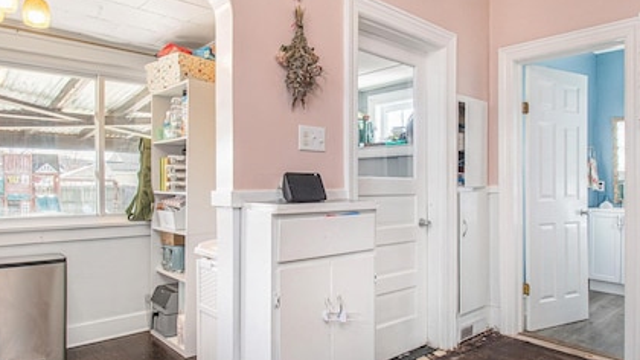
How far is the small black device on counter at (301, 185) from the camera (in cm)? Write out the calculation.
Endpoints: (280, 188), (325, 188)
Physical size ≈ 20.7 cm
Size in pixels = 325 - 280 = 45 px
Focal length ≈ 420 px
Depth = focal length × physical size / size in pixels = 420 × 20.7 / 45 = 193.2 cm
